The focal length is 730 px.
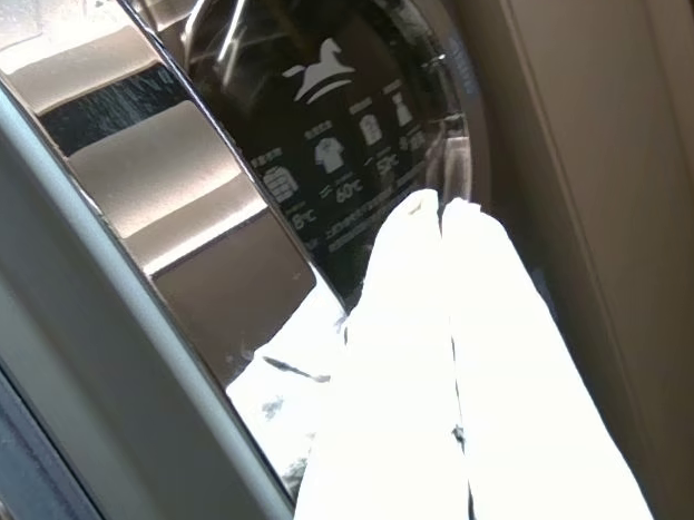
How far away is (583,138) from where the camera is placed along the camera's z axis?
3.540 feet

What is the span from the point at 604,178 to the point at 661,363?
387 millimetres

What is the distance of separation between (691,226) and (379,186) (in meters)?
0.73

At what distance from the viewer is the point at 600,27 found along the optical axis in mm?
1005

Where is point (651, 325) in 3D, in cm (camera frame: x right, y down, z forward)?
(53.1, 11.4, 126.2)

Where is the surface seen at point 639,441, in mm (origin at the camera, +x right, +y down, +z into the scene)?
(518, 321, 1275)

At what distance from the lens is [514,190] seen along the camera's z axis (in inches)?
43.58

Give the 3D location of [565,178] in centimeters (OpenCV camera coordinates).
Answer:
(32.5, -12.1, 108.4)

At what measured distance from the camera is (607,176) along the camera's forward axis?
1.13 metres

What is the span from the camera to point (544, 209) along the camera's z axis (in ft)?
3.72

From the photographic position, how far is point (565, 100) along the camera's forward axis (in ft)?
3.40

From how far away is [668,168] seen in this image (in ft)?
3.93

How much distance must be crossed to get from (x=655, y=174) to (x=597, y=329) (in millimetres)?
271

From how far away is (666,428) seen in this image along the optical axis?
1.31 meters

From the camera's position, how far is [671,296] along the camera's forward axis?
129.1cm
